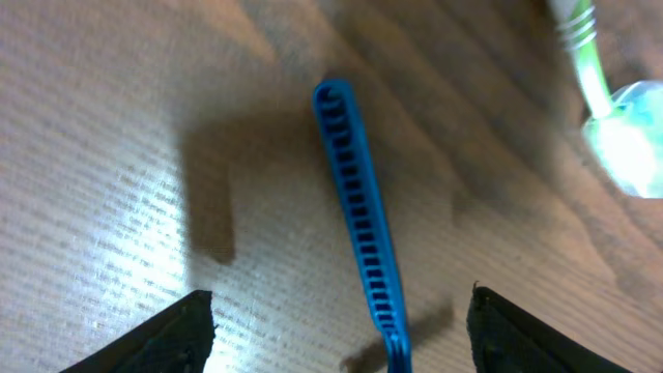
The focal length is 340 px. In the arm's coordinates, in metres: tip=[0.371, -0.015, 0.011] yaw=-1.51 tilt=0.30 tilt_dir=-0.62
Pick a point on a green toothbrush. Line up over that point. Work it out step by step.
Green toothbrush: at (623, 130)
Where the gripper would land: (319, 269)
Error right in the picture ~ 0.103 m
Error up in the picture ~ 0.049 m
Picture right, in the arm's axes = (cos(yaw), sin(yaw)) = (cos(-1.51), sin(-1.51)) = (0.061, -0.998)
Picture up, in the arm's axes = (-sin(yaw), cos(yaw)) = (0.998, 0.061)
Move = error right * picture right + error up * picture up = 0.103 * (0.061, -0.998) + 0.049 * (0.998, 0.061) = (0.055, -0.100) m
Target = tip + move = (0.371, -0.015) + (0.055, -0.100) = (0.426, -0.115) m
Distance to move = sqrt(0.055**2 + (-0.100)**2) = 0.114 m
Lined up before the move (within 0.02 m)? 0.114 >= 0.02, so no
